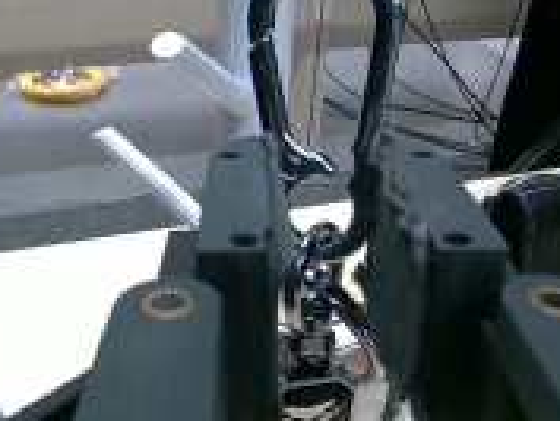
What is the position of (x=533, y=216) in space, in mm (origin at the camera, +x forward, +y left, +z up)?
(249, -90, -2)

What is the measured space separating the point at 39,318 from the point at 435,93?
5.897 feet

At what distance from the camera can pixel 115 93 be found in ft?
7.293

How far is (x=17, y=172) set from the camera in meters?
1.748

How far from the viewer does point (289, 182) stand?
0.119 metres

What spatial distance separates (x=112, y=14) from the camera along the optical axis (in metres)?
1.413

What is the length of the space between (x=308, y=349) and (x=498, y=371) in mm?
30

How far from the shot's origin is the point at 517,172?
1571mm

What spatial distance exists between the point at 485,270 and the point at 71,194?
1.689 m

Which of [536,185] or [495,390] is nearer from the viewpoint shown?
[495,390]

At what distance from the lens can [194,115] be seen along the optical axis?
6.887 ft

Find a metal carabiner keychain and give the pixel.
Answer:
[317, 102]

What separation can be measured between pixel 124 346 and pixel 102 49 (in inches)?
58.44

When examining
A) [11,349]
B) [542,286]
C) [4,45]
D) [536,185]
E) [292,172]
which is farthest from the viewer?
[4,45]

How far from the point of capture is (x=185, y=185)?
175.1cm

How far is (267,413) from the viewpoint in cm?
8.4

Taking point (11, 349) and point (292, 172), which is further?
point (11, 349)

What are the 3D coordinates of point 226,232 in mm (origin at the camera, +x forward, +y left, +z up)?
(81, 6, -2)
